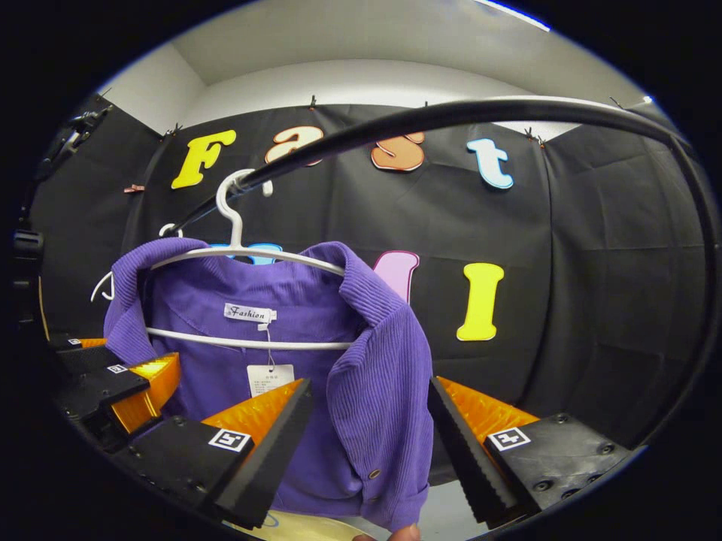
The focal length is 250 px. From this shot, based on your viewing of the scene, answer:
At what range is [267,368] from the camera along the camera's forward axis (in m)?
0.211

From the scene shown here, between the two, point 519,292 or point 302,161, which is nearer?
point 302,161

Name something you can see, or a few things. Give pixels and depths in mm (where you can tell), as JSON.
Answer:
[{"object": "hanger", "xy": [247, 342]}, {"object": "rail", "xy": [458, 113], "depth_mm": 89}, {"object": "cardigan", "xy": [375, 330], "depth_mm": 189}]

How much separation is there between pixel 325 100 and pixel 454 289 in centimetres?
110.7

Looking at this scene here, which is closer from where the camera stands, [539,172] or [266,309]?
[266,309]

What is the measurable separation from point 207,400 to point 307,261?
206 millimetres

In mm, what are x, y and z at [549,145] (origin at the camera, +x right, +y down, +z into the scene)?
(990, -774, 808)

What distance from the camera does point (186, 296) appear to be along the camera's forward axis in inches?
7.96

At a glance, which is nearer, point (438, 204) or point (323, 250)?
point (323, 250)

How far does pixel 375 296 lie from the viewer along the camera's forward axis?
0.648 ft

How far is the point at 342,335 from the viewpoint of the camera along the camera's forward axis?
219 mm

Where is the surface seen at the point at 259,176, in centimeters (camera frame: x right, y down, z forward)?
(-8.9, -9.4, 18.4)

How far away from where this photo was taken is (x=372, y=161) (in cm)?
78.8

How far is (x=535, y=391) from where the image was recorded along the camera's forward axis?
2.236 ft

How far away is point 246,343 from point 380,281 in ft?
0.470

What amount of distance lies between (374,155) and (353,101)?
44.9 cm

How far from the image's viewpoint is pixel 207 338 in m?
0.195

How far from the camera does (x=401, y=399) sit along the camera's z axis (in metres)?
0.196
